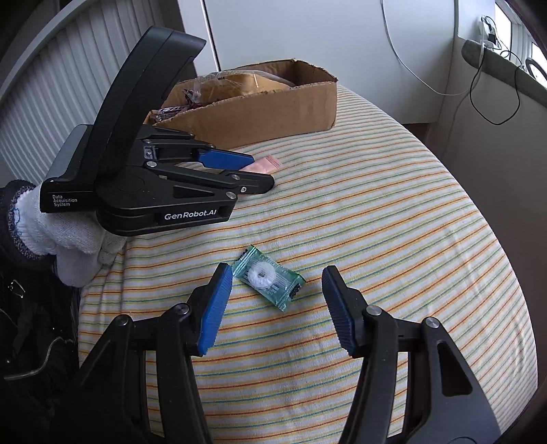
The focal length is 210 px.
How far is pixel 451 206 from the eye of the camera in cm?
14.7

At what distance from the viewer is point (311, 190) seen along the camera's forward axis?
178 millimetres

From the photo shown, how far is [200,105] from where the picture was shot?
0.214m

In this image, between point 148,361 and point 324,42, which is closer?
point 148,361

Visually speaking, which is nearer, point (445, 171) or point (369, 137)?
point (445, 171)

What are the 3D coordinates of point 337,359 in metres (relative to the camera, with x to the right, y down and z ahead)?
(0.037, 0.083, 0.098)

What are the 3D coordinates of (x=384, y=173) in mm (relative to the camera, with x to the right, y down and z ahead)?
(105, -41, 180)

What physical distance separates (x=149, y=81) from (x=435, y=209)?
22.0 cm

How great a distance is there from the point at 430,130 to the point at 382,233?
638 mm

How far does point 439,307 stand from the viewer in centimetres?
10.1

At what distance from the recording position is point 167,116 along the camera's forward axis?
25.3 centimetres

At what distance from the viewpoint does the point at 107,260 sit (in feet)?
0.450

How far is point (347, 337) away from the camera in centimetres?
6.9

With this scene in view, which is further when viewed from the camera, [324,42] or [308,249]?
[324,42]

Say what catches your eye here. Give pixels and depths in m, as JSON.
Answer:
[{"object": "green candy", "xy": [270, 277], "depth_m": 0.131}]

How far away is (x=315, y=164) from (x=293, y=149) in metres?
0.033

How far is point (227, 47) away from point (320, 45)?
0.567 ft

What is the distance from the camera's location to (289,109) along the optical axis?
0.650 ft
